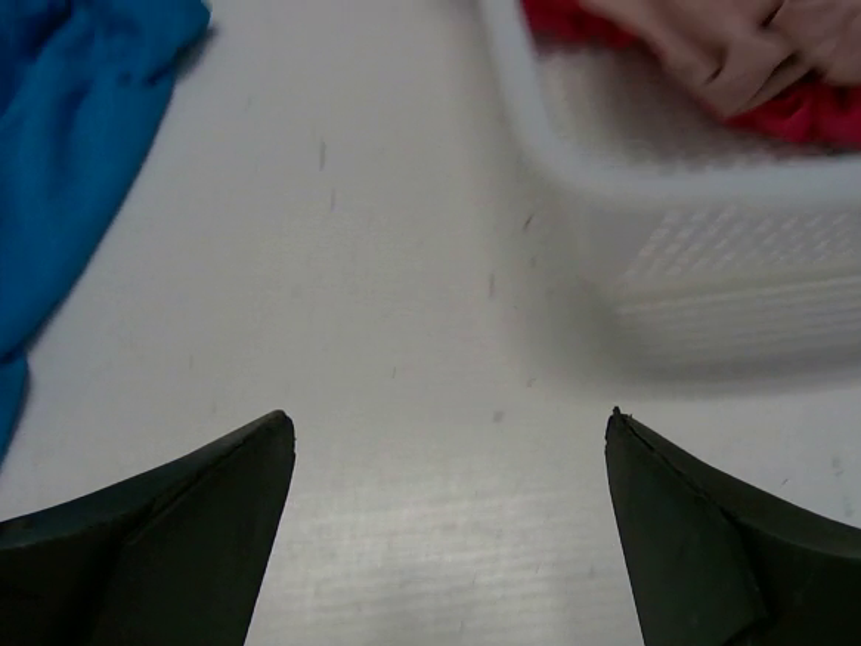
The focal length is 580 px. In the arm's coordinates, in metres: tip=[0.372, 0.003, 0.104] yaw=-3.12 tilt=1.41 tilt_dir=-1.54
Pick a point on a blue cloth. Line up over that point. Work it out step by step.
Blue cloth: at (86, 65)
Going straight down, the gripper lands at: (467, 523)
Gap right in the image ≈ -0.231 m
Gap up in the image ≈ 0.266 m
Image right, in the arm's axes = (cos(yaw), sin(yaw)) = (cos(-3.12), sin(-3.12)) = (-1.000, -0.022)
Image up, in the arm's axes = (-sin(yaw), cos(yaw)) = (0.022, -1.000)
Move = gap right * image right + gap up * image up = -0.231 * (-1.000, -0.022) + 0.266 * (0.022, -1.000) = (0.237, -0.261) m
Goal = tip + move = (0.372, 0.003) + (0.237, -0.261) = (0.609, -0.258) m
Distance to move = sqrt(0.237^2 + (-0.261)^2) = 0.353 m
Lined up before the move (within 0.02 m)? 0.353 >= 0.02, so no
